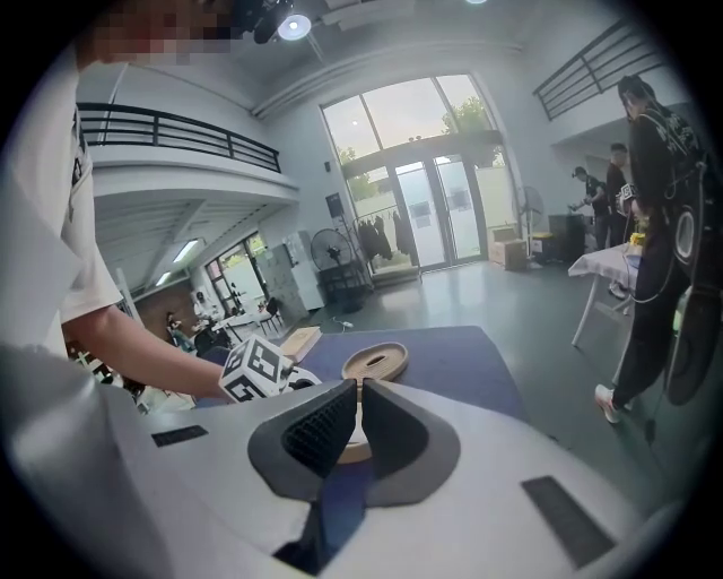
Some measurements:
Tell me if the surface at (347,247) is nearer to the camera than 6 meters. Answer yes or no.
yes

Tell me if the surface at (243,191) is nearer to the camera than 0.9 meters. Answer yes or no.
no

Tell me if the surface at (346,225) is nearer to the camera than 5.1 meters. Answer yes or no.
yes

